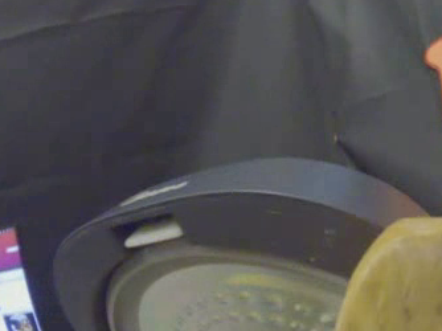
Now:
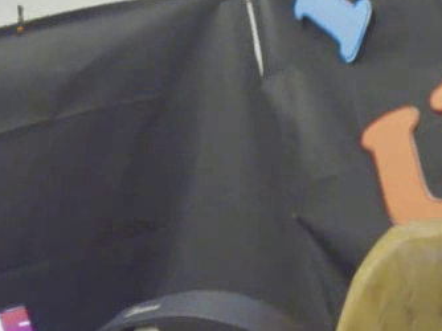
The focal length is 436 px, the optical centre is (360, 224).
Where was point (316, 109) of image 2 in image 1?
[373, 23]
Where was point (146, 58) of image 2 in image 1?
out of view
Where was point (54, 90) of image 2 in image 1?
out of view
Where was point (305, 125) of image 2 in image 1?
[359, 40]
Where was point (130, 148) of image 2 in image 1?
[157, 56]
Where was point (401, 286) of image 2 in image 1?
moved
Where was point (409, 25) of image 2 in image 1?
out of view
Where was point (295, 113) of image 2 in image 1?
[349, 28]
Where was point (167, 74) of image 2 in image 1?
out of view
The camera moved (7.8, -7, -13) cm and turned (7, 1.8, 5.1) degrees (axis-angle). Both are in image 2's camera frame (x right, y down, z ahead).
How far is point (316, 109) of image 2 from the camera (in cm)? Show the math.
Match in image 1: (373, 23)
Lens distortion: too large to triangulate
Depth ≈ 112.0 cm
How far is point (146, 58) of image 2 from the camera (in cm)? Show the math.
Match in image 1: out of view, so can't triangulate
Depth ≈ 111.8 cm
